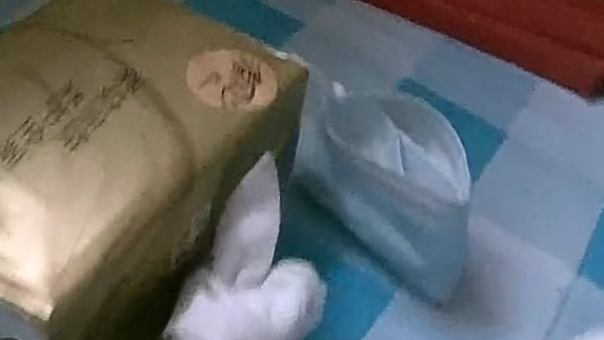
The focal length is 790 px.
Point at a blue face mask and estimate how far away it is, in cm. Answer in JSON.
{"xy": [379, 160], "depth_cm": 26.8}
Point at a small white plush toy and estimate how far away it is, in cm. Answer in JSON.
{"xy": [244, 307], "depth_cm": 22.8}
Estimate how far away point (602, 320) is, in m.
0.280
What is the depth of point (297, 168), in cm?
30.5
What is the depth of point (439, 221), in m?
0.248
